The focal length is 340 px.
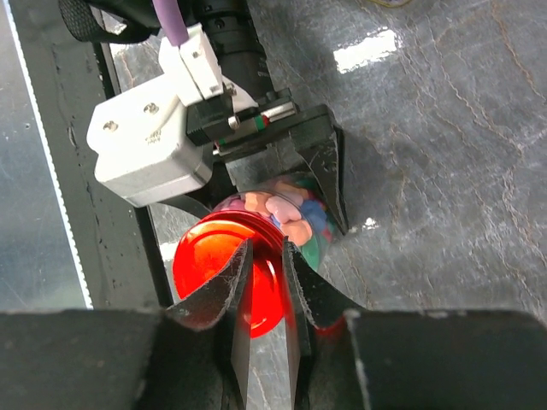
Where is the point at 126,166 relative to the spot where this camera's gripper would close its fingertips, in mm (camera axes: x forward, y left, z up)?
(-22, 54, 36)

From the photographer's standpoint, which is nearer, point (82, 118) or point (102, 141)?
point (102, 141)

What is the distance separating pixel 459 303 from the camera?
0.794 ft

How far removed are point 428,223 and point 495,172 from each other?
0.176 ft

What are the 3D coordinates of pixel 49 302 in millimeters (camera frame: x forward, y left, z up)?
(465, 313, -136)

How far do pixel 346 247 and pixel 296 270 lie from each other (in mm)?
165

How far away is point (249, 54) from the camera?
0.200 meters

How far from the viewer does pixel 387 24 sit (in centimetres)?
23.4

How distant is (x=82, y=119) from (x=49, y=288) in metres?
0.245

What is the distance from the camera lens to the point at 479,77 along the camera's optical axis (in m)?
0.216

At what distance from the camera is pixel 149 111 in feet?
0.421

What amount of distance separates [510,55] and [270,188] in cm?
17.2

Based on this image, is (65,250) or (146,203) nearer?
(146,203)

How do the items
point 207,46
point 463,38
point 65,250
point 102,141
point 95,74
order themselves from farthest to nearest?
1. point 65,250
2. point 95,74
3. point 463,38
4. point 102,141
5. point 207,46

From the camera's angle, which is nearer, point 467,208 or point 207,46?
point 207,46

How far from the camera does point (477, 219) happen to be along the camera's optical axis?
9.01 inches

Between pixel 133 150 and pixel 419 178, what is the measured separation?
0.195 metres

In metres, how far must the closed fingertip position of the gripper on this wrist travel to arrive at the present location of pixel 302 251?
0.057

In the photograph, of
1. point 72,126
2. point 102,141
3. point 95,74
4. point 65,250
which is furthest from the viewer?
point 65,250

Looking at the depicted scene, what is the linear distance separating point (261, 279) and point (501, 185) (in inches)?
7.03

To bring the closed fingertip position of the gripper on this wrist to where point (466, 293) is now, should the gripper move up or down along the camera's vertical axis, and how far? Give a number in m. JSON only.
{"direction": "down", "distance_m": 0.042}

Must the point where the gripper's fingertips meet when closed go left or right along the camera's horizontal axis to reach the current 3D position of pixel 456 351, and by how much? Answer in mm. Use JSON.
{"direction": "right", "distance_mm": 20}

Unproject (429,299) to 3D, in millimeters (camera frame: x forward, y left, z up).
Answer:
(250, -119, -71)

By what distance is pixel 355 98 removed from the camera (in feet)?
0.823

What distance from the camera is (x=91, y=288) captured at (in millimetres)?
419

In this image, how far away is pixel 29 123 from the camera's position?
420 mm

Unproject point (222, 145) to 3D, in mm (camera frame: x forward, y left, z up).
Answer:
(179, 26, 32)
